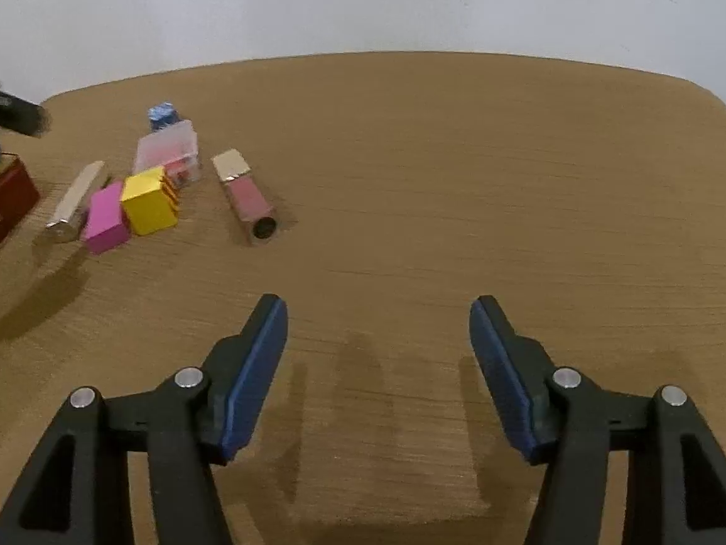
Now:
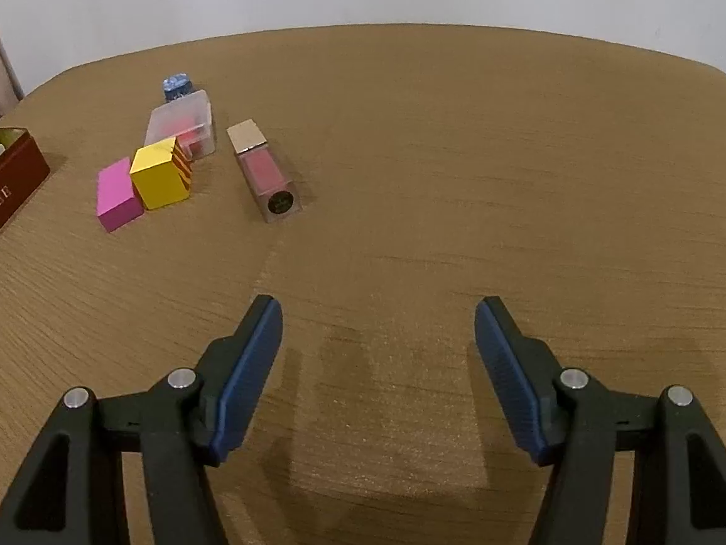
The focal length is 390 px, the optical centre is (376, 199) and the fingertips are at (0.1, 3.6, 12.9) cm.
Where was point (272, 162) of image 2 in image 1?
[255, 189]
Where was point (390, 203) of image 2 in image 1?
[369, 224]
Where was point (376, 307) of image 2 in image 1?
[361, 320]
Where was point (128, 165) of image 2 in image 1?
[118, 193]
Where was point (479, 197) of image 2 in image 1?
[453, 214]
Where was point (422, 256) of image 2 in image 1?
[402, 272]
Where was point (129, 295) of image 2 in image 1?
[120, 315]
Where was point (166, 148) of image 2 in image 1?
[155, 176]
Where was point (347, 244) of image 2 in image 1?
[329, 264]
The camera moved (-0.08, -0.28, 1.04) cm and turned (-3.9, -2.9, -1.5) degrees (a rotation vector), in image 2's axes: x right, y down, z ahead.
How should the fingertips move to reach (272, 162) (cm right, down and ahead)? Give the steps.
Same point in image 1: (255, 189)
Lens distortion: small
Corrected for the turn = (255, 189) rotated by (3.9, 2.9, 1.5) degrees = (277, 160)
Parallax in x = 277 - 272 = 5 px, too small to triangulate
Estimated depth ≈ 20.5 cm
Right of the camera ≈ -5.7 cm
Down from the camera ≈ -2.0 cm
Offset = (right, down, depth) - fingertips = (-5.7, -2.0, 20.5) - (0.1, 3.6, 12.9) = (-5.8, -5.6, 7.6) cm
Would closing now pinch that exact spot? no
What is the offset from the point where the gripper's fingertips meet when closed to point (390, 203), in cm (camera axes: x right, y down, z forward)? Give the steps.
Same point in image 1: (369, 224)
Lens distortion: small
Corrected for the turn = (369, 224) rotated by (3.9, 2.9, 1.5) degrees = (388, 197)
Parallax in y = 197 - 203 = -6 px, too small to triangulate
Estimated depth ≈ 19.8 cm
Right of the camera = (x - centre x) × depth / focal length = (390 - 376) × 19.8 / 390 = 0.7 cm
Down from the camera = (y - centre y) × depth / focal length = (203 - 199) × 19.8 / 390 = 0.2 cm
Offset = (right, down, depth) - fingertips = (0.7, 0.2, 19.8) - (0.1, 3.6, 12.9) = (0.6, -3.4, 6.9) cm
Would closing now pinch that exact spot? no
